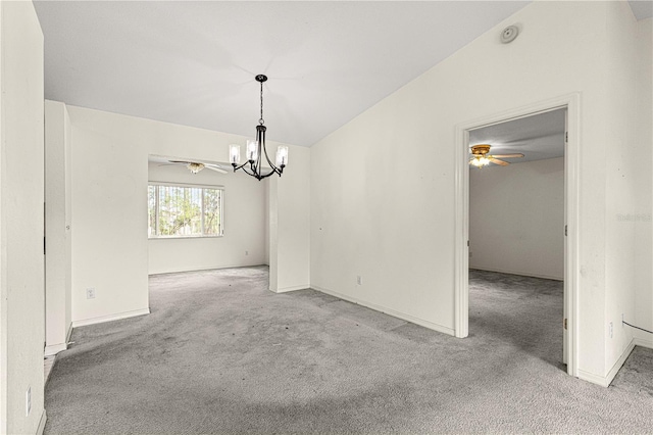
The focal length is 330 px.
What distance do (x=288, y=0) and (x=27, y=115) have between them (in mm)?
1746

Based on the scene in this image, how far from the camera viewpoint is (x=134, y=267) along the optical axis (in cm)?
391

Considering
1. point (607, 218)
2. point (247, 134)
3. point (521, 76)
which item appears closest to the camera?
point (607, 218)

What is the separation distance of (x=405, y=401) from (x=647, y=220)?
2.78 meters

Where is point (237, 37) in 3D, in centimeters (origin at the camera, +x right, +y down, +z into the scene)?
(-72, -145, 265)

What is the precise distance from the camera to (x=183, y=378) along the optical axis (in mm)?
2383

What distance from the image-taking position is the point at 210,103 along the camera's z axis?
376cm

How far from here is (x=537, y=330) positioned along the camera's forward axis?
3.36 m

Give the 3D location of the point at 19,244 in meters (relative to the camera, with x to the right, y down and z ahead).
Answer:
(-1.35, 0.12, 1.45)

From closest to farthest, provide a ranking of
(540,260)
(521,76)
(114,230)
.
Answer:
(521,76)
(114,230)
(540,260)

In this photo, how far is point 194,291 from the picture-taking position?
5.29 meters

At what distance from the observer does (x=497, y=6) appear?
104 inches

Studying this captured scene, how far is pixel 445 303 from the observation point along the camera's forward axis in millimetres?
3293

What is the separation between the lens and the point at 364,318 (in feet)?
12.5

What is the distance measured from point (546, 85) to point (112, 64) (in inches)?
142

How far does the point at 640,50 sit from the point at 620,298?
2146 mm

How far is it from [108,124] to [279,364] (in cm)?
323

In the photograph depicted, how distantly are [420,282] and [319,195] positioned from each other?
87.0 inches

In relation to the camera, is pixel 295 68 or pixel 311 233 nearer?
pixel 295 68

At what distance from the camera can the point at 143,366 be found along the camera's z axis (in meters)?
2.58

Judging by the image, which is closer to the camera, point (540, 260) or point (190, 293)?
point (190, 293)

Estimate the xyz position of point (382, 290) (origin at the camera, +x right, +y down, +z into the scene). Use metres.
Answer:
(0.69, 0.90, 4.05)
